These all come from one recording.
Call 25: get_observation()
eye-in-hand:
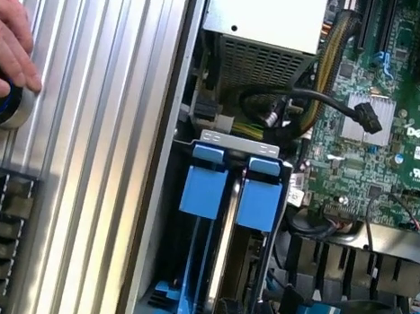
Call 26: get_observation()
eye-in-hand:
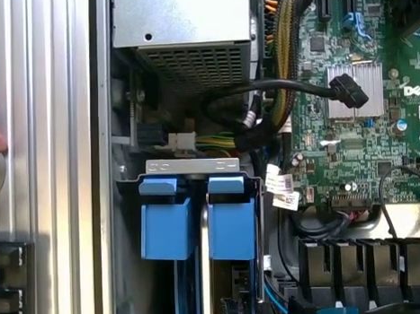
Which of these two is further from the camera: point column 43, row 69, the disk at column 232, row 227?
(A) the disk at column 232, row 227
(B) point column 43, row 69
(B)

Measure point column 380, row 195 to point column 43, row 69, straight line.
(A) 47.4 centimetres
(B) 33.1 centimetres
(B)

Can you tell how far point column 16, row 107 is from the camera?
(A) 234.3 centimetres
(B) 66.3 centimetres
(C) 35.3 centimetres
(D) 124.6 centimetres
(C)

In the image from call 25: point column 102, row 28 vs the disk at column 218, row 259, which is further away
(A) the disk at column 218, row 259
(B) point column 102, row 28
(B)

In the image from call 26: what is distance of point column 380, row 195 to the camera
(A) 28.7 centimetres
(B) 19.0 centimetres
(A)

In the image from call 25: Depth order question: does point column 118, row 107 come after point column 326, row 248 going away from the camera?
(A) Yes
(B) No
(A)

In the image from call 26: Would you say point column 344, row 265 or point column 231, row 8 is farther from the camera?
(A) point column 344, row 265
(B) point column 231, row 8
(A)

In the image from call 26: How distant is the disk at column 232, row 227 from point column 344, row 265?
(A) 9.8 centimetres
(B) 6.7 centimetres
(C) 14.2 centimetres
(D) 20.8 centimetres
(A)

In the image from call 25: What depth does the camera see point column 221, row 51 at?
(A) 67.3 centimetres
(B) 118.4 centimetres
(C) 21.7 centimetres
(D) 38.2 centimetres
(C)

